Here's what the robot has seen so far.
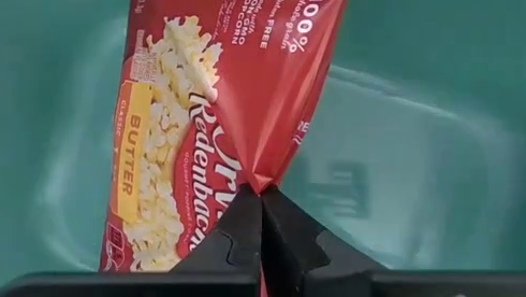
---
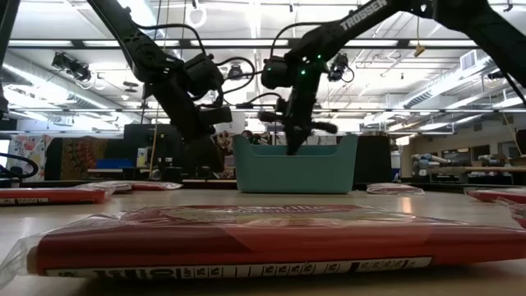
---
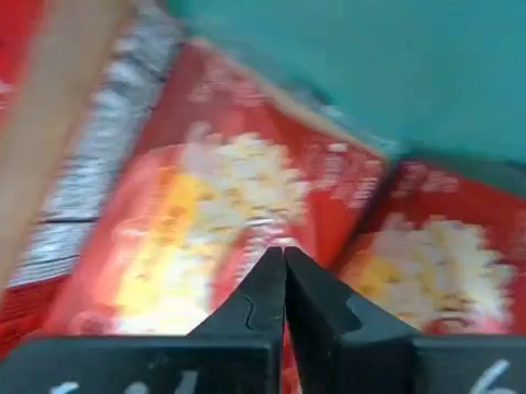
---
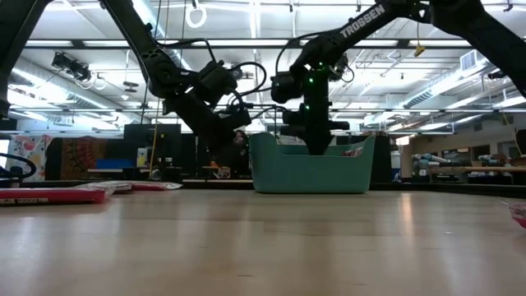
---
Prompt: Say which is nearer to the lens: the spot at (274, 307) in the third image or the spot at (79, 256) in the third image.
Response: the spot at (274, 307) in the third image

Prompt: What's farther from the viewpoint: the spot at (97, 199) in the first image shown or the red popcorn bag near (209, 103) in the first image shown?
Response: the spot at (97, 199) in the first image shown

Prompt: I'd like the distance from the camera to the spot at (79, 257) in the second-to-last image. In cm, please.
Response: 16.6 centimeters

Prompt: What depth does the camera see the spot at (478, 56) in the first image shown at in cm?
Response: 17.3 centimeters

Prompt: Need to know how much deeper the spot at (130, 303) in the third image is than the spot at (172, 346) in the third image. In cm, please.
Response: 13.0 centimeters

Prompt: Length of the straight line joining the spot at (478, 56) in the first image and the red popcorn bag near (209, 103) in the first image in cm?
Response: 13.7 centimeters

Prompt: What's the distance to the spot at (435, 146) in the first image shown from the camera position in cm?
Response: 18.8 centimeters

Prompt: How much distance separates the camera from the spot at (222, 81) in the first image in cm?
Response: 11.2 centimeters

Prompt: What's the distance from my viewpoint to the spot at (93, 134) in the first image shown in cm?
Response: 19.6 centimeters

